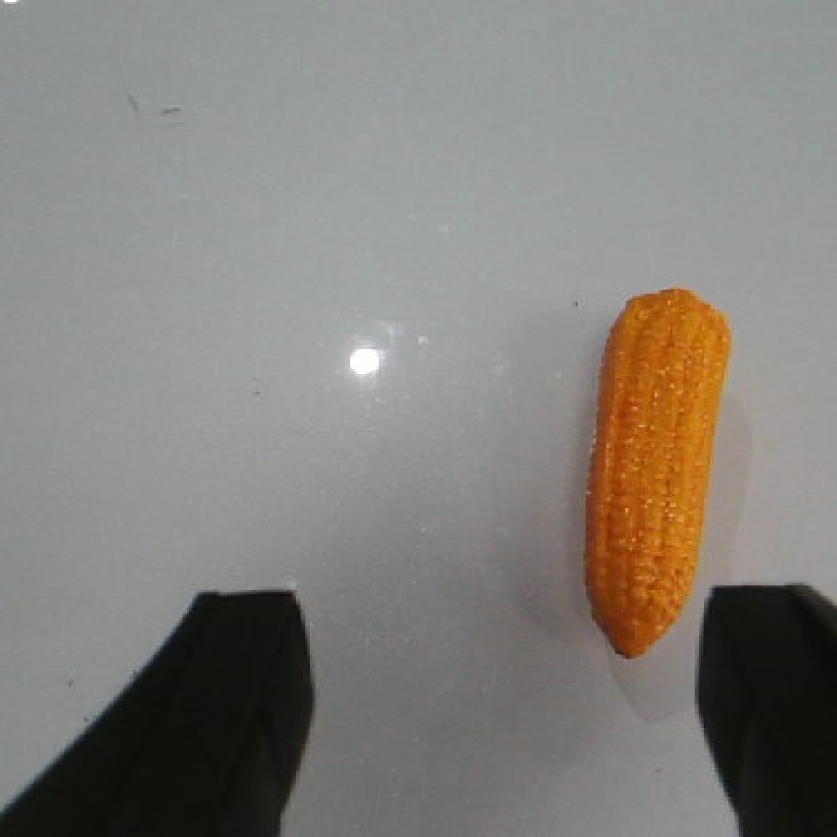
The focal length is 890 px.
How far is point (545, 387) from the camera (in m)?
0.366
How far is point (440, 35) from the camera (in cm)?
46.5
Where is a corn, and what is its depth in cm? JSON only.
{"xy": [667, 349], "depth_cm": 32.3}
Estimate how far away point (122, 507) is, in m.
0.354
